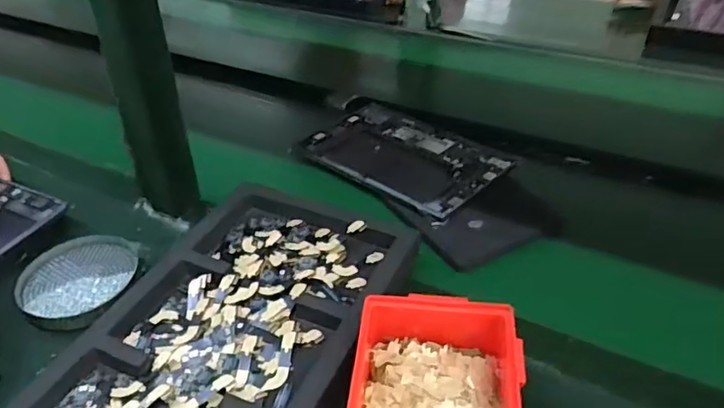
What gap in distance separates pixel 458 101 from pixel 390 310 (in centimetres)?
77.2

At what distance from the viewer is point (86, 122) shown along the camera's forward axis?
96.4 cm

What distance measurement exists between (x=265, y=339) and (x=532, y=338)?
0.24 metres

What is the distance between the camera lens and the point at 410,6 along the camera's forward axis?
108.8cm

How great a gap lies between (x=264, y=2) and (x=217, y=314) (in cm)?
98.7

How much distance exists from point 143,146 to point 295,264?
0.676 feet

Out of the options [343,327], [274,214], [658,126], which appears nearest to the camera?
[343,327]

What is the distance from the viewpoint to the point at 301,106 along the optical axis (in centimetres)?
96.4

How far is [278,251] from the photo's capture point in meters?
0.58

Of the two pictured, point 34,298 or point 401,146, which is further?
point 401,146

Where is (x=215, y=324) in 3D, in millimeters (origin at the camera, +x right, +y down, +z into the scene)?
(-131, 108, 514)

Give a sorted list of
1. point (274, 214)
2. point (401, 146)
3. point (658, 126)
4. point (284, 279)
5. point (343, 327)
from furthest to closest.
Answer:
point (658, 126) > point (401, 146) > point (274, 214) > point (284, 279) > point (343, 327)

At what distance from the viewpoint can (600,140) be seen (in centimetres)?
112.5

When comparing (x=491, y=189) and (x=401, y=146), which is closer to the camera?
(x=491, y=189)

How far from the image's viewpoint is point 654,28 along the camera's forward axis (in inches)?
41.25

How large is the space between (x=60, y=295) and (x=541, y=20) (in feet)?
3.94

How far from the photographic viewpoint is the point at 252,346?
49.8 cm

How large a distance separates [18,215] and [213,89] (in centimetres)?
36.6

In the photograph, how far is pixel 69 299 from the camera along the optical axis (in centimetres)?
56.2

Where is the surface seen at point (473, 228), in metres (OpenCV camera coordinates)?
(0.123, 0.027, 0.631)

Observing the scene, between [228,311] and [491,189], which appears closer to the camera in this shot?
[228,311]

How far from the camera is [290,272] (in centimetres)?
56.5

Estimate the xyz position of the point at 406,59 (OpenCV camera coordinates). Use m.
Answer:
(0.093, -0.301, 1.193)
